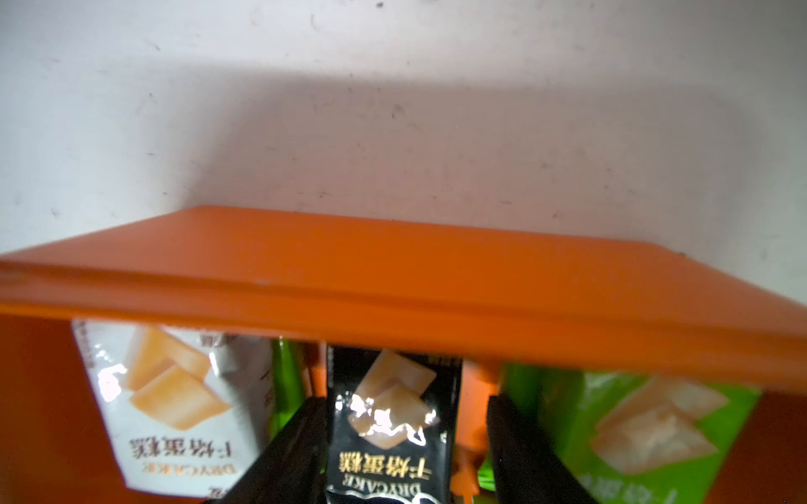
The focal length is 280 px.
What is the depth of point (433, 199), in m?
0.090
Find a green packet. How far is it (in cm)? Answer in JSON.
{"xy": [643, 434], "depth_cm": 7.2}
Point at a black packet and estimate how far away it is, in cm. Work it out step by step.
Location: (393, 392)
Endpoints: (328, 425), (455, 427)
Span in the image = sqrt((455 - 328)^2 + (427 - 425)^2) = 127 px
Actual span: about 3.9 cm
Distance = focal length * actual span / span in the image = 280 * 3.9 / 127 = 8.6 cm
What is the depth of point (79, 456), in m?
0.075
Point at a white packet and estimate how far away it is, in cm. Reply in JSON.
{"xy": [183, 387], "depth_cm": 7.5}
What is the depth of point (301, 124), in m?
0.086
